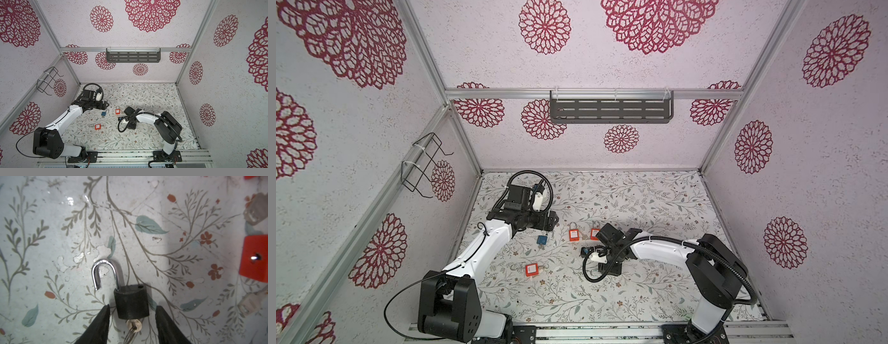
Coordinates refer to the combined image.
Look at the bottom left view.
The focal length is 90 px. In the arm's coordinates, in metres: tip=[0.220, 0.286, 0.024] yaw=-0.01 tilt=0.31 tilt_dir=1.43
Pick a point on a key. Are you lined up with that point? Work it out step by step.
Key: pixel (134, 324)
Spot straight below the gripper: (132, 311)
Gap right in the picture ≈ 0.003 m
Gap up in the picture ≈ -0.020 m
Picture right, in the arm's axes = (cos(yaw), sin(yaw)) = (cos(-0.01), sin(-0.01)) = (1.000, -0.010)
Picture up, in the arm's axes = (-sin(yaw), cos(yaw)) = (0.010, 1.000)
Move = gap right * picture right + gap up * picture up = 0.003 * (1.000, -0.010) + (-0.020) * (0.010, 1.000) = (0.003, -0.020) m
New position = tip + move = (0.220, 0.286) + (0.003, -0.020) = (0.223, 0.266) m
Distance to move = sqrt(0.003^2 + (-0.020)^2) = 0.02022 m
Lined up (within 0.02 m)? 0.02022 >= 0.02, so no
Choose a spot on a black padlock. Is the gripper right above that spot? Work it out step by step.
Black padlock: pixel (132, 302)
Spot straight below the gripper: (132, 311)
Gap right in the picture ≈ 0.000 m
Gap up in the picture ≈ 0.011 m
Picture right, in the arm's axes = (cos(yaw), sin(yaw)) = (cos(-0.01), sin(-0.01)) = (1.000, -0.010)
Picture up, in the arm's axes = (-sin(yaw), cos(yaw)) = (0.010, 1.000)
Move = gap right * picture right + gap up * picture up = 0.000 * (1.000, -0.010) + 0.011 * (0.010, 1.000) = (0.000, 0.011) m
New position = tip + move = (0.220, 0.286) + (0.000, 0.011) = (0.220, 0.297) m
Distance to move = sqrt(0.000^2 + 0.011^2) = 0.011 m
Lined up (within 0.02 m)? 0.011 < 0.02, so yes
